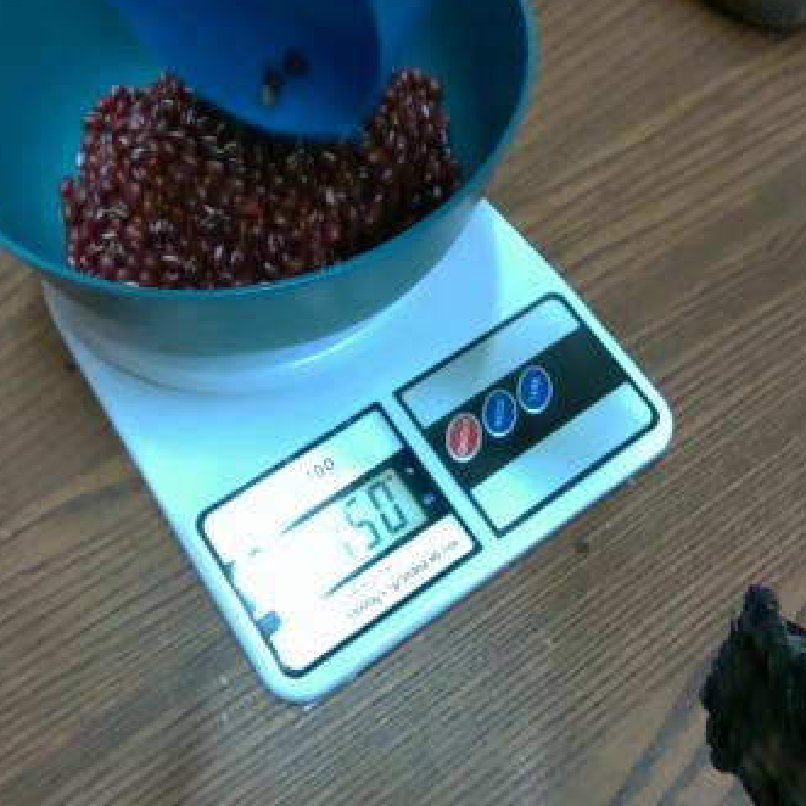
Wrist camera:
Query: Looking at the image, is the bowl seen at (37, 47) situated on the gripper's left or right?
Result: left
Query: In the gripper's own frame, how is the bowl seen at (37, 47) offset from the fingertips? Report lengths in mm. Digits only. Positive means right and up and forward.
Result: (-102, 54, 202)
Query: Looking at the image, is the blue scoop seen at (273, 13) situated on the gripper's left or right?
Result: left
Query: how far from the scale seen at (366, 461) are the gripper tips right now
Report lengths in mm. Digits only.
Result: 151
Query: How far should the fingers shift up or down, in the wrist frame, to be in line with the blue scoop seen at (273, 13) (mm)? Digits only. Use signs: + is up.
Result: 65
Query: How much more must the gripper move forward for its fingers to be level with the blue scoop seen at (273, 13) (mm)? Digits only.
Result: 156
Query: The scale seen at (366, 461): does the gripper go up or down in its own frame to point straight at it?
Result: down
